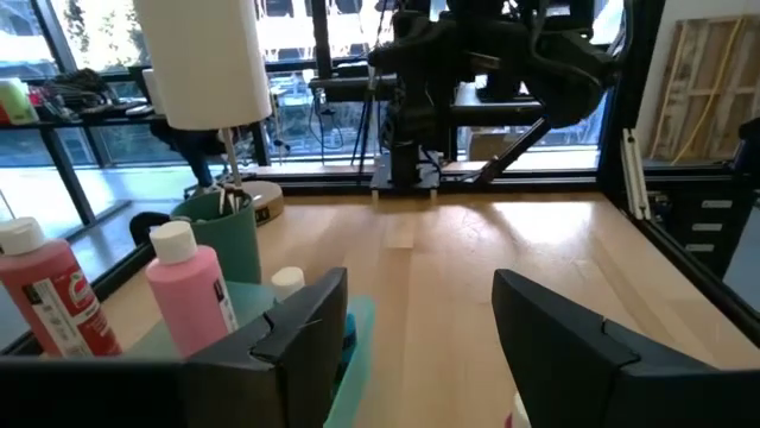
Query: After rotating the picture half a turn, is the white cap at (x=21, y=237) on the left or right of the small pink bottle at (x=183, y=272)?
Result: Right
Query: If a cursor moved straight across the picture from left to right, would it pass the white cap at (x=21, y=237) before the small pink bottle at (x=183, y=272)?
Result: Yes
